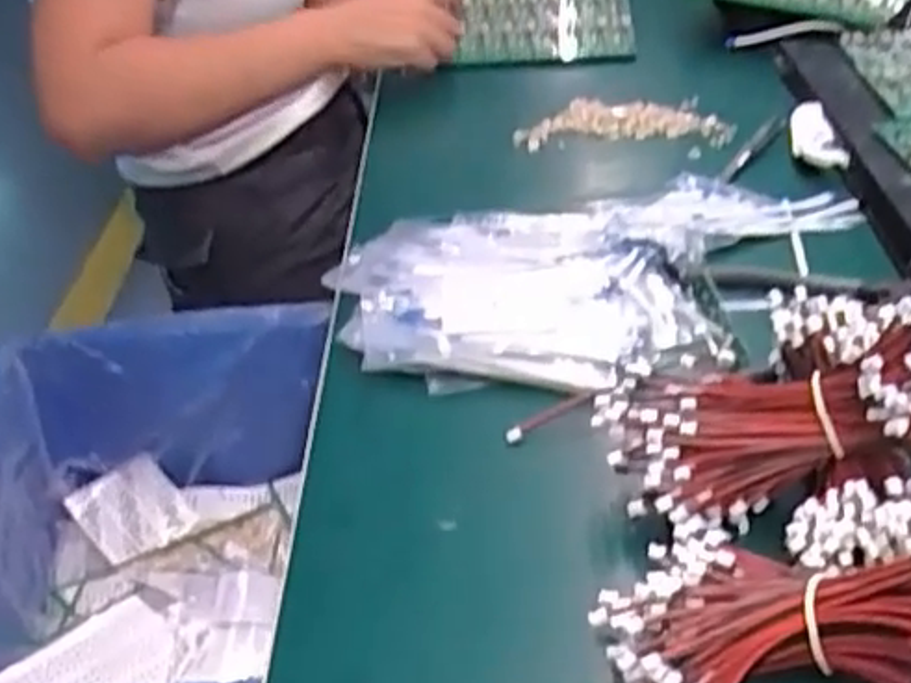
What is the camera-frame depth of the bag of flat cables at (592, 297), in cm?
65.8
